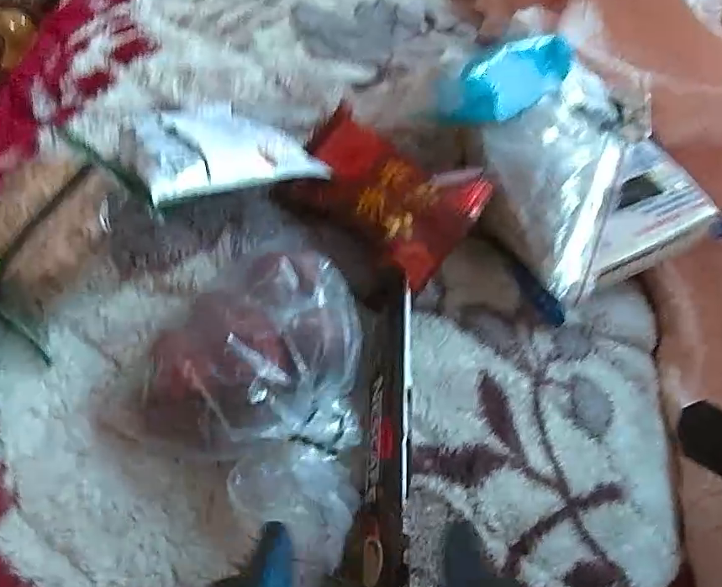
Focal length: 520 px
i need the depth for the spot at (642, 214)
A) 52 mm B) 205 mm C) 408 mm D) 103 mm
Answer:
B
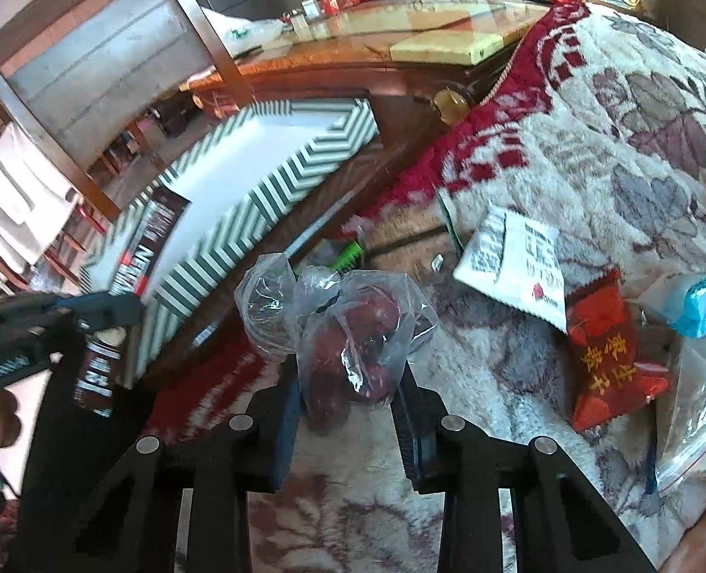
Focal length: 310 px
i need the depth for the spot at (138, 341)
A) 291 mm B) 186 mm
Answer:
B
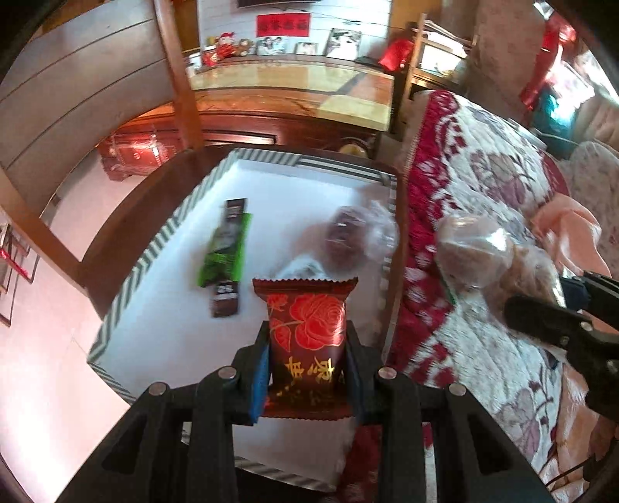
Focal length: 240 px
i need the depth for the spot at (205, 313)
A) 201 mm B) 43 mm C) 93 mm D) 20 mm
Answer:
A
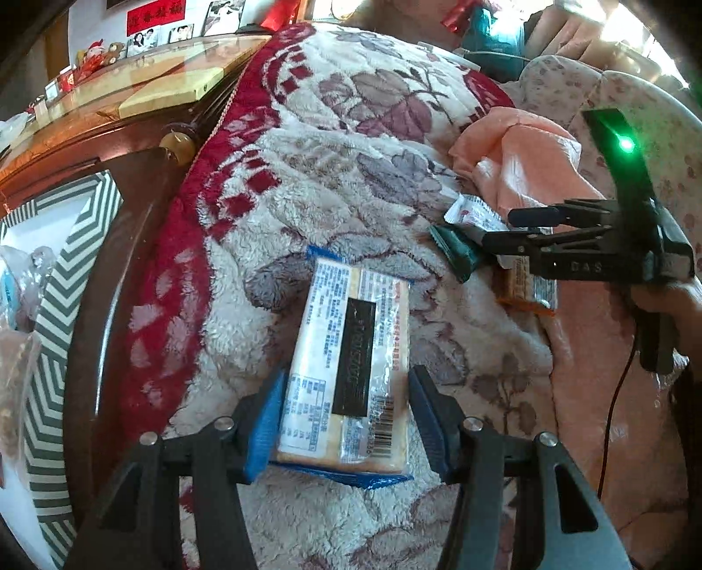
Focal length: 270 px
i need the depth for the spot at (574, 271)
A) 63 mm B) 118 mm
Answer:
B
